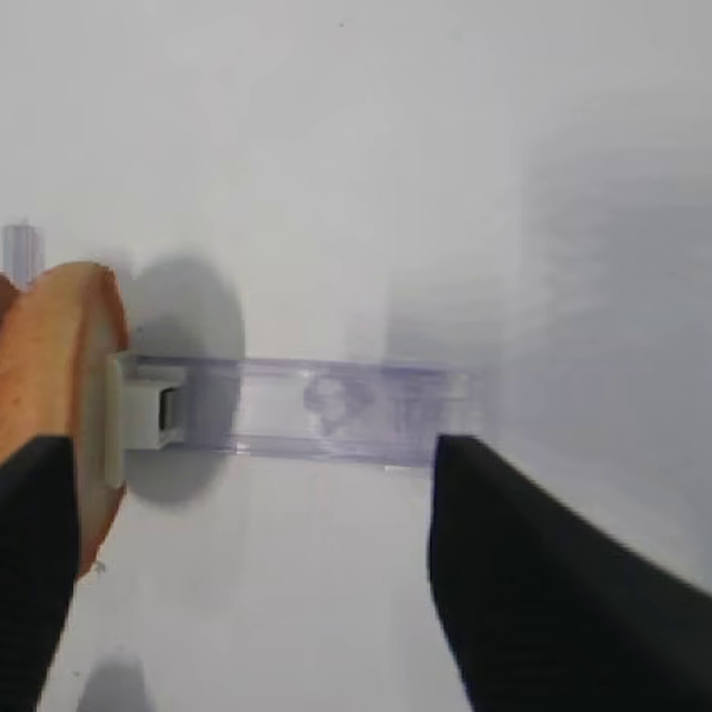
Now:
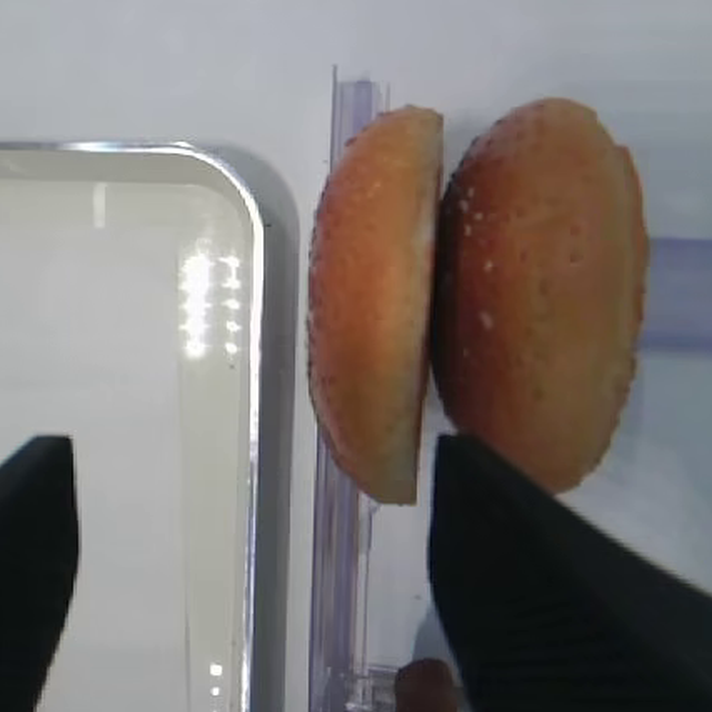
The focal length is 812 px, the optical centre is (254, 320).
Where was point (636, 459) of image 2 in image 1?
[244, 546]
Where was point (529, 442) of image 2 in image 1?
hidden
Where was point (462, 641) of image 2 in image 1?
on the gripper
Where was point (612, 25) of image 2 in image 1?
[206, 182]
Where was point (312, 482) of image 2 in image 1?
out of view
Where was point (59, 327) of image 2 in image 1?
out of view
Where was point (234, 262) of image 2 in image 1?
out of view
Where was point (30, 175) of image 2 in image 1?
out of view
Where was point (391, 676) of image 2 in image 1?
out of view
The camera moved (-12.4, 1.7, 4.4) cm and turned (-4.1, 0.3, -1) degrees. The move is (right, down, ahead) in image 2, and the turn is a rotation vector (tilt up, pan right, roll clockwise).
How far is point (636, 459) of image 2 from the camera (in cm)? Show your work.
Match in image 1: (244, 546)
Lens distortion: small
Without the rotation = (244, 546) rotated by (4.1, -0.3, 1) degrees = (237, 484)
Shift in x = 237 - 636 = -399 px
Pixels from centre = 237 - 254 = -17 px
Depth = (focal length · move right - pixels from centre · move ahead) / shift = (812 · (-12.4) - (-17) · 4.4) / (-399) = (-10068.8 - (-74.8)) / (-399) = -9994 / (-399) = 25.0 cm
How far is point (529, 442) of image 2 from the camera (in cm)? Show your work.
Match in image 1: hidden, so can't triangulate
Depth ≈ 17.3 cm
